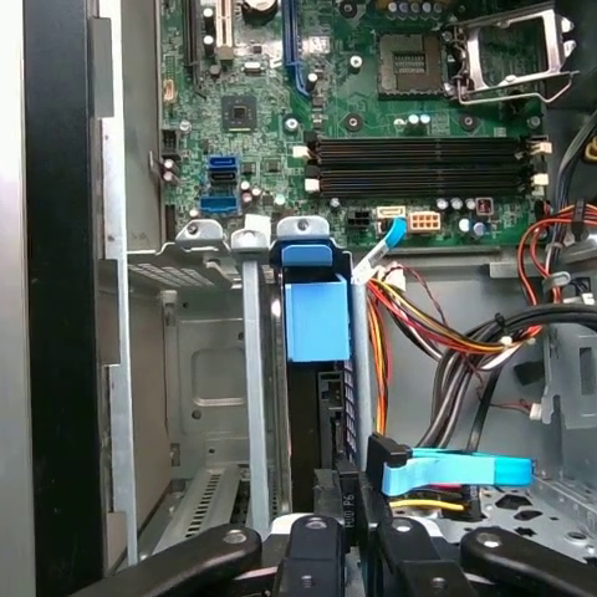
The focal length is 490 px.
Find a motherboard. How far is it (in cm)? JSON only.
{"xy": [306, 106], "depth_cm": 31.4}
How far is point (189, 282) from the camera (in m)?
0.283
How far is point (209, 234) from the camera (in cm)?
16.4
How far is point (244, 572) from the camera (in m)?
0.102
